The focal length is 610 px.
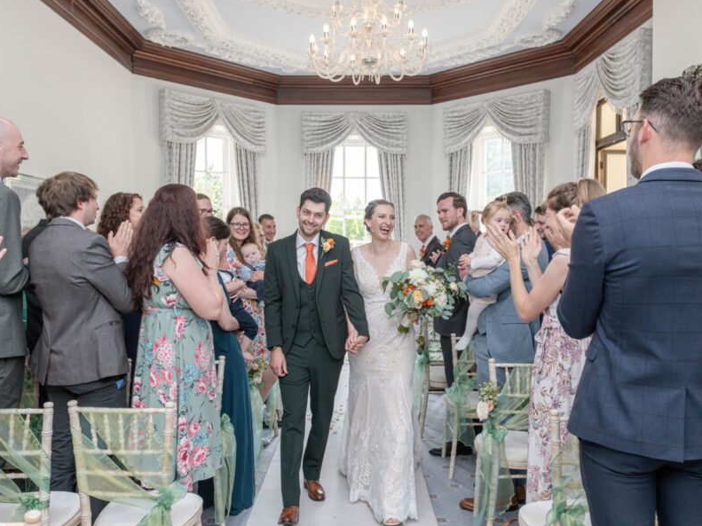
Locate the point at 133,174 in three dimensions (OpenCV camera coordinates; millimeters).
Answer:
(-2817, -1150, 7864)

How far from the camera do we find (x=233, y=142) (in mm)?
9400

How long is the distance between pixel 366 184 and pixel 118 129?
4162mm

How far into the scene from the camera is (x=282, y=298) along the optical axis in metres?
3.52

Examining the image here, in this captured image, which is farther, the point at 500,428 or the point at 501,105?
the point at 501,105

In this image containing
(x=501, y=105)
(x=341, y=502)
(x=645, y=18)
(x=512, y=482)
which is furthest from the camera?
(x=501, y=105)

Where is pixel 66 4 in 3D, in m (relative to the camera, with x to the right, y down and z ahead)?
(-2.79, -2.53, 5.94)

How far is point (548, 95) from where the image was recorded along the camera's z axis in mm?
8206

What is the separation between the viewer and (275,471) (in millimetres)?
4365

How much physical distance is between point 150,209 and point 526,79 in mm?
6982

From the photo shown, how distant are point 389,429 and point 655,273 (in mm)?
2439

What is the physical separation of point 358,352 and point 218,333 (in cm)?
87

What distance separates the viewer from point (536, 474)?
2839 millimetres

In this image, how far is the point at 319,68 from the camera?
21.9 feet

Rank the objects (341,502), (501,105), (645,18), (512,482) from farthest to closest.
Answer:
(501,105), (645,18), (341,502), (512,482)

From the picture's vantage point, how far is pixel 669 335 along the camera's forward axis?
4.93 ft

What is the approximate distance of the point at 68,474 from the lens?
2.84 m

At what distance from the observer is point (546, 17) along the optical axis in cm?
699

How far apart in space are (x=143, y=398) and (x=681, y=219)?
2366mm

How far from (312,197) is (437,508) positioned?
2.05 meters

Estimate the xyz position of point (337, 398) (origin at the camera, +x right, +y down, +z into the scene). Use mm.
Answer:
(-142, 1442, 6447)

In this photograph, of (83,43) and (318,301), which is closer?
(318,301)

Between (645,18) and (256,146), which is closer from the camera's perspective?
(645,18)
